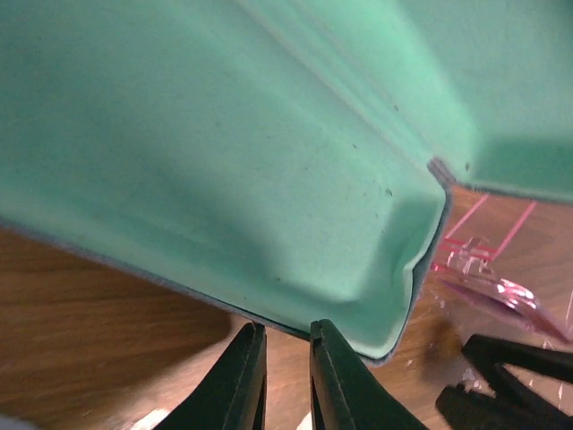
Between the surface at (280, 401) and the surface at (139, 70), the object deeper in the scene is the surface at (280, 401).
The estimated depth of the surface at (252, 196) from the camera is 4 in.
Looking through the camera, the surface at (386, 171) is about 5 in away.
Depth-wise, of the surface at (169, 189) and the surface at (286, 248), the nearer is the surface at (169, 189).
